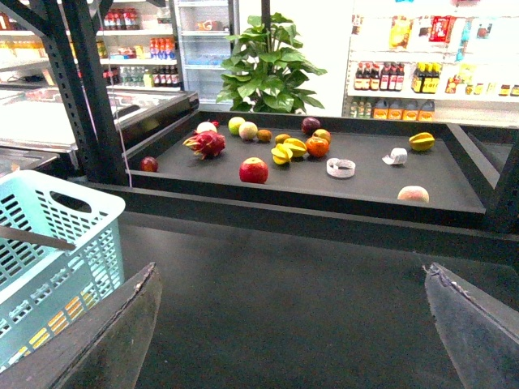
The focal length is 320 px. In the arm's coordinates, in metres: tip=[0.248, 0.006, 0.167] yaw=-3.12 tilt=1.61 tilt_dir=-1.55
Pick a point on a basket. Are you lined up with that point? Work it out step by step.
Basket: at (51, 285)
Spot straight below the gripper: below the image
Error right in the image: about -0.274 m
Error up in the image: about 0.222 m
Image right, in the arm's axes = (cos(yaw), sin(yaw)) = (cos(-3.12), sin(-3.12)) = (-1.000, -0.022)
Image up, in the arm's axes = (-sin(yaw), cos(yaw)) = (0.022, -1.000)
Move = error right * image right + error up * image up = -0.274 * (-1.000, -0.022) + 0.222 * (0.022, -1.000) = (0.279, -0.216) m
New position = tip + move = (0.248, 0.006) + (0.279, -0.216) = (0.527, -0.210) m
Length of the move = sqrt(0.279^2 + (-0.216)^2) = 0.353 m
Lined up (within 0.02 m)? 0.353 >= 0.02, so no
